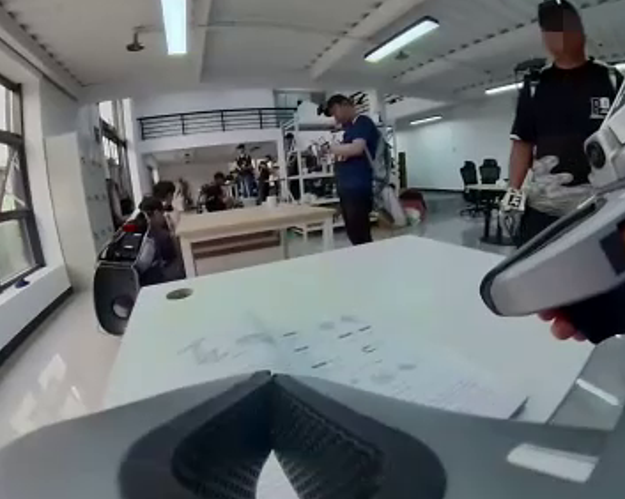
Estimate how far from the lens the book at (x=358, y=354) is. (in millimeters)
The book at (x=358, y=354) sits about 299 mm away.
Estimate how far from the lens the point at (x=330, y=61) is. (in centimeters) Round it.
About 366 cm from the camera.
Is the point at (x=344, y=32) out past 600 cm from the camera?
Nope.
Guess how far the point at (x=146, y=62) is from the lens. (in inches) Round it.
About 110 in from the camera.
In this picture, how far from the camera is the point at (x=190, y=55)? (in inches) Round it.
Close to 110 in.
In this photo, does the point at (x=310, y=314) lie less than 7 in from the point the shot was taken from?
Nope.
